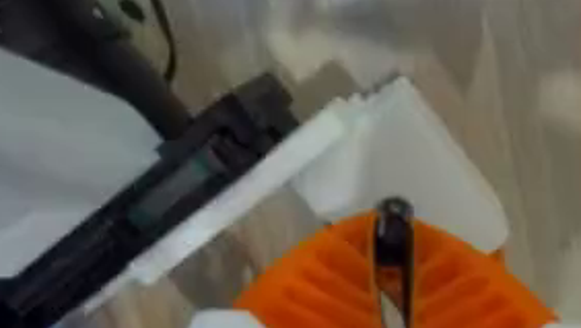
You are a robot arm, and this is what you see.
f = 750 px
Can you tell how far pixel [347, 58] is from the camera? A rough figure will do. 15 inches
Depth comparison between pixel [198, 178] and pixel [355, 1]: which is farther? Pixel [355, 1]
whats closer to the camera pixel [264, 133] or pixel [557, 141] Pixel [264, 133]
Estimate how far pixel [347, 58] lies from pixel [557, 141] in the physical scene. A rough figure will do. 4 inches
Pixel [192, 73] — depth? A rough figure will do. 16 inches
Is pixel [217, 269] at less than 9 inches from the camera? No
Please estimate how far pixel [217, 269] lies from pixel [198, 178]. A rough figure will do. 9 inches
